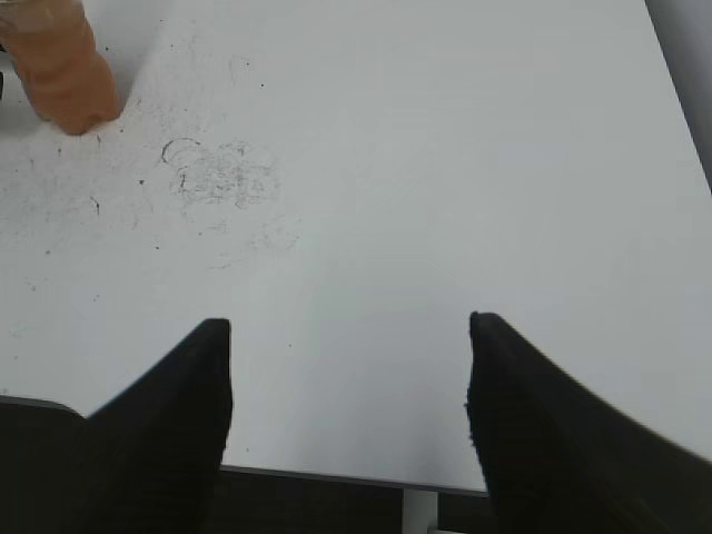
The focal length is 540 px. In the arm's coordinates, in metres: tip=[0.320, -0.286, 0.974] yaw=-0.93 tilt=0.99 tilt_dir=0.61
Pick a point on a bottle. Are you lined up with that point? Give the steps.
Bottle: pixel (46, 33)
Where the gripper would land, going straight down: (328, 498)
Error right in the image ≈ -0.177 m
Error up in the image ≈ 0.244 m
Image right, in the arm's axes = (cos(yaw), sin(yaw)) = (cos(-0.93), sin(-0.93)) = (0.598, -0.802)
Image up, in the arm's axes = (-sin(yaw), cos(yaw)) = (0.802, 0.598)
Move = error right * image right + error up * image up = -0.177 * (0.598, -0.802) + 0.244 * (0.802, 0.598) = (0.090, 0.288) m
New position = tip + move = (0.320, -0.286) + (0.090, 0.288) = (0.410, 0.002) m
Distance to move = sqrt(0.090^2 + 0.288^2) = 0.302 m
Lined up (within 0.02 m)? 0.302 >= 0.02, so no
